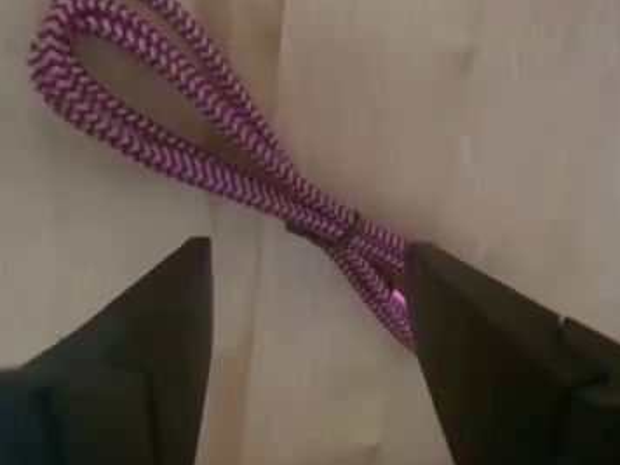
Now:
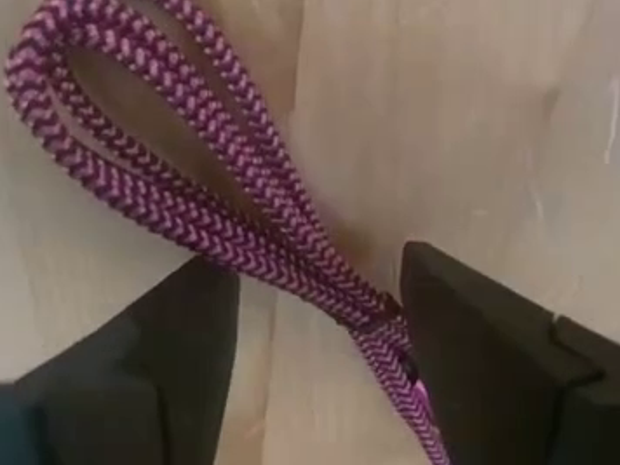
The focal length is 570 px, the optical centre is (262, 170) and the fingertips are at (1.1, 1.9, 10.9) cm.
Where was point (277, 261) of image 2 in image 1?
[259, 190]
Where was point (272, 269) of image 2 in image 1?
[256, 195]
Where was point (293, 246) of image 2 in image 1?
[270, 176]
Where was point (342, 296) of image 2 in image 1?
[317, 215]
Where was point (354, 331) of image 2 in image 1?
[330, 249]
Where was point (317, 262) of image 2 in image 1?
[291, 186]
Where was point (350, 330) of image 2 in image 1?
[327, 247]
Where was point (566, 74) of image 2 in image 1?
[478, 35]
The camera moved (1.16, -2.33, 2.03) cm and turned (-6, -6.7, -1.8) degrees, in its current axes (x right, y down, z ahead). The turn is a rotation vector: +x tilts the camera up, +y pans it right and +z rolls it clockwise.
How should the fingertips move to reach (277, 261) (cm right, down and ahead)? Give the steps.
Match in image 1: (259, 190)
Lens distortion: small
Corrected for the turn = (259, 190) rotated by (6, 6.7, 1.8) degrees = (326, 131)
Disparity in y = 131 − 261 = -130 px
Pixels from centre = 131 − 170 = -39 px
Depth = (focal length × move down − pixels from centre × move ahead) ÷ disparity = (570 × (-2.33) − (-39) × 2.03) ÷ (-130) = (-1328.1 − (-79.17)) ÷ (-130) = -1248.93 ÷ (-130) = 9.6 cm
Right of the camera = (x − centre x) × depth ÷ focal length = (277 − 262) × 9.6 ÷ 570 = 0.3 cm
Down from the camera = (y − centre y) × depth ÷ focal length = (261 − 170) × 9.6 ÷ 570 = 1.5 cm
Offset = (right, down, depth) − fingertips = (0.3, 1.5, 9.6) − (1.1, 1.9, 10.9) = (-0.8, -0.4, -1.3) cm
Would the fingertips close on that exact spot? yes
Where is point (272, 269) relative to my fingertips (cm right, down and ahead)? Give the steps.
Match in image 1: (256, 195)
Lens distortion: small
Corrected for the turn = (256, 195) rotated by (6, 6.7, 1.8) degrees = (323, 136)
Disparity in y = 136 − 269 = -133 px
Pixels from centre = 136 − 170 = -34 px
Depth = (focal length × move down − pixels from centre × move ahead) ÷ disparity = (570 × (-2.33) − (-34) × 2.03) ÷ (-133) = (-1328.1 − (-69.02)) ÷ (-133) = -1259.08 ÷ (-133) = 9.5 cm
Right of the camera = (x − centre x) × depth ÷ focal length = (272 − 262) × 9.5 ÷ 570 = 0.2 cm
Down from the camera = (y − centre y) × depth ÷ focal length = (269 − 170) × 9.5 ÷ 570 = 1.6 cm
Offset = (right, down, depth) − fingertips = (0.2, 1.6, 9.5) − (1.1, 1.9, 10.9) = (-0.9, -0.3, -1.4) cm
Would the fingertips close on that exact spot? yes
